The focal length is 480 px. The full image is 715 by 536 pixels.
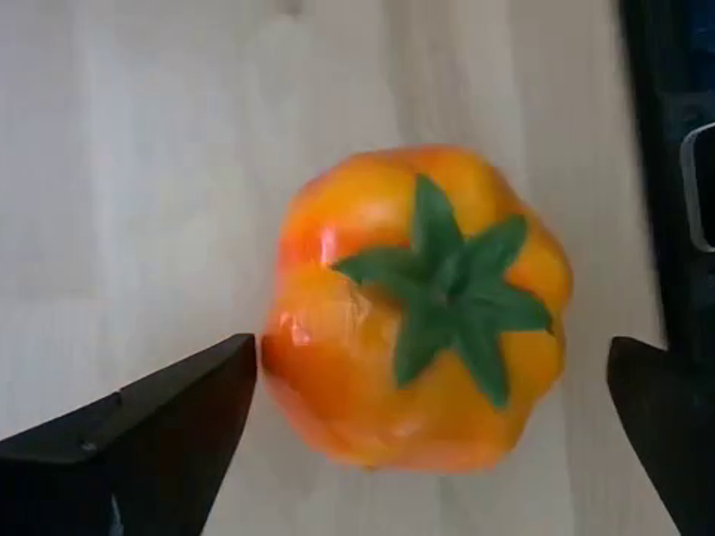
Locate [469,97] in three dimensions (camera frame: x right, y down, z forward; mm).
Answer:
(38, -58, 163)

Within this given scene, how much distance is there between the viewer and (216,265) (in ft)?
0.480

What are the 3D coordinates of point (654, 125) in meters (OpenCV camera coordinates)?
(0.110, -0.053, 0.172)

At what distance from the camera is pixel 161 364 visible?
0.467ft

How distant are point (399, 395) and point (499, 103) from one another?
116mm

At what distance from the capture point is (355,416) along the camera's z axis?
0.315 feet

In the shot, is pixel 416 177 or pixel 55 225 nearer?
pixel 416 177

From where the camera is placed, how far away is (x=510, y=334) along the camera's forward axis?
3.89 inches

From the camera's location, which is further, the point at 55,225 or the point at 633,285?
the point at 633,285

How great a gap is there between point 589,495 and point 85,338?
17.2 centimetres

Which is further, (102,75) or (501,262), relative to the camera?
(102,75)

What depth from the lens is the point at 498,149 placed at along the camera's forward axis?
164mm

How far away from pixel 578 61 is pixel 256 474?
0.584ft

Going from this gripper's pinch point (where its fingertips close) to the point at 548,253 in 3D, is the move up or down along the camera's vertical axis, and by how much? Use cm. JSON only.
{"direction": "up", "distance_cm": 2.3}

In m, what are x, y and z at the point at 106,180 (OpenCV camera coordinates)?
(-0.072, -0.025, 0.142)

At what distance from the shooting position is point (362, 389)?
95 millimetres

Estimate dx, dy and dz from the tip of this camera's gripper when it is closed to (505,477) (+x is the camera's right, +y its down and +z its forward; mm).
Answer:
(35, 50, 51)

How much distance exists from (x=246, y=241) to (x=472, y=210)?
0.075 meters

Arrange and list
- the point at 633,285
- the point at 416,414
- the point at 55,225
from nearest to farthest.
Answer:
the point at 416,414
the point at 55,225
the point at 633,285

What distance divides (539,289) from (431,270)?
0.025 meters

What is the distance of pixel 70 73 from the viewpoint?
0.142m

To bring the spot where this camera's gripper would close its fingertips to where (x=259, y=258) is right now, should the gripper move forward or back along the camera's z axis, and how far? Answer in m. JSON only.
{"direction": "forward", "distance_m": 0.040}

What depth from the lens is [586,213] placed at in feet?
0.555

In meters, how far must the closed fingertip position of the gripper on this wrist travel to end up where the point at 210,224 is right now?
0.077

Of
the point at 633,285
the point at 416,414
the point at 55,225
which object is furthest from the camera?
the point at 633,285

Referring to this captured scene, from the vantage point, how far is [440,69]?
0.162 m

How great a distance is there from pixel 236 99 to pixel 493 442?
121 millimetres
